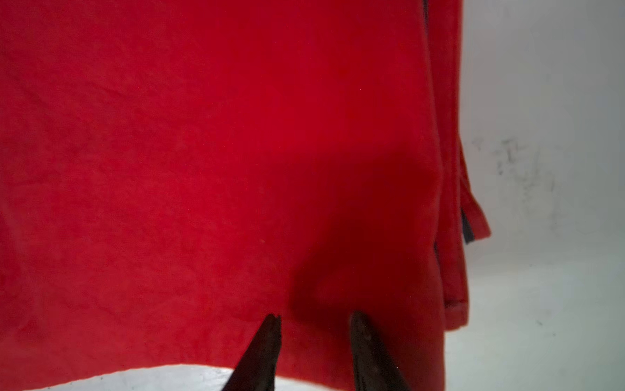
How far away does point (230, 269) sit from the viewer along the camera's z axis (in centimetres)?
12.4

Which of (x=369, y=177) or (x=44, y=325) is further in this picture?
(x=44, y=325)

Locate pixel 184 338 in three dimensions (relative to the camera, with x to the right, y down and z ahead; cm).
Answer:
(-7.2, 7.5, 13.5)

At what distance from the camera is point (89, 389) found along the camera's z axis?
0.592 feet

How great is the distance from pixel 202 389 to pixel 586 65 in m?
0.29

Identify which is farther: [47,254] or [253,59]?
[47,254]

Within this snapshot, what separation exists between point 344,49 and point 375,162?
5.1 cm

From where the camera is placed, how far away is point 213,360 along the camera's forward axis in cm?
13.6

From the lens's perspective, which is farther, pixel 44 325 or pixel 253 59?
pixel 44 325

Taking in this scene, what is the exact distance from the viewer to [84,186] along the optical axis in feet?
0.41

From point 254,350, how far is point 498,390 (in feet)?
0.47

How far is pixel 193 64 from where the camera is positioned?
11.3 centimetres

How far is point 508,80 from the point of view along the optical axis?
0.418 ft

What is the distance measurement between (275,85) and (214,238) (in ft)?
0.25

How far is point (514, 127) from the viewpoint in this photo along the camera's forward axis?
0.13 metres

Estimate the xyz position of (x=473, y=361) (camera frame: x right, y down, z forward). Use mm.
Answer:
(90, 87, 131)

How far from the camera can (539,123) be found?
12.5cm

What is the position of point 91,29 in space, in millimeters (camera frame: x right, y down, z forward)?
(-108, -76, 115)

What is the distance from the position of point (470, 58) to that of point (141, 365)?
25.6 cm

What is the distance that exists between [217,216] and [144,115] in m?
0.06

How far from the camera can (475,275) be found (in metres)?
0.13
